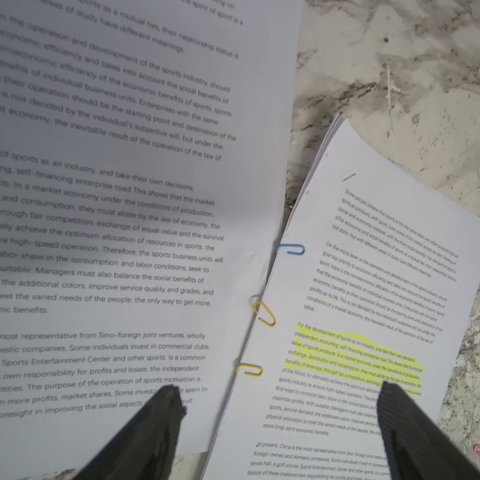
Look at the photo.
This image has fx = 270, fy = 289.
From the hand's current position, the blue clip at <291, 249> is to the right.
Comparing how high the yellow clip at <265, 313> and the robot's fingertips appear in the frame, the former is higher.
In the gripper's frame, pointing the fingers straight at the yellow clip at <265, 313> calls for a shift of 0.6 centimetres to the left and 3.3 centimetres down.
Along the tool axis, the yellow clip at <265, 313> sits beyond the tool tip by 8.1 centimetres.
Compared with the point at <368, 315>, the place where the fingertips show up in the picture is lower.
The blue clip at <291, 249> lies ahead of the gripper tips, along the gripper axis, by 10.1 centimetres.
